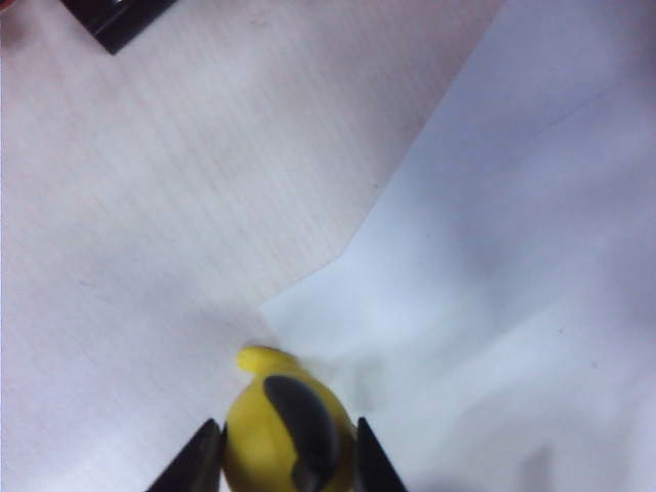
Question: If I drew a straight line from pixel x=519, y=467 to pixel x=96, y=137, how long would it be?
[A] 16 centimeters
[B] 4 centimeters
[C] 8 centimeters
[D] 2 centimeters
Answer: [A] 16 centimeters

Question: How far is pixel x=234, y=227 away from pixel x=101, y=386?
[A] 2 centimeters
[B] 6 centimeters
[C] 3 centimeters
Answer: [B] 6 centimeters

Question: What's the range from the camera to pixel x=234, y=227?
[A] 13 centimeters
[B] 23 centimeters
Answer: [A] 13 centimeters

Question: Find which of pixel x=519, y=467 and pixel x=101, y=386 lies farther from the camera.
[A] pixel x=519, y=467
[B] pixel x=101, y=386
Answer: [A] pixel x=519, y=467

Question: Estimate the camera's range to pixel x=583, y=88.
[A] 8 centimeters
[B] 14 centimeters
[C] 48 centimeters
[D] 26 centimeters
Answer: [B] 14 centimeters

